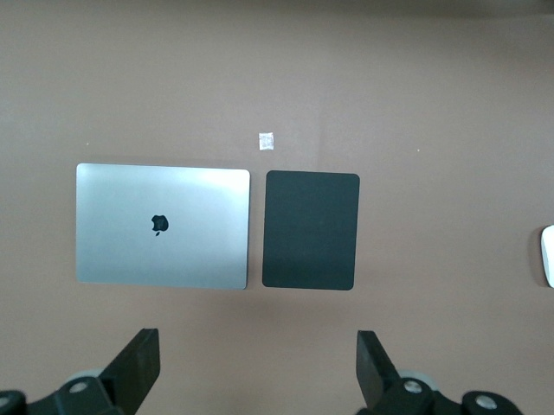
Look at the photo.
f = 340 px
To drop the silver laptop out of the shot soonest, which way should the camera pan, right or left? Right.
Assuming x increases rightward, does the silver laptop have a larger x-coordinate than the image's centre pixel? No.
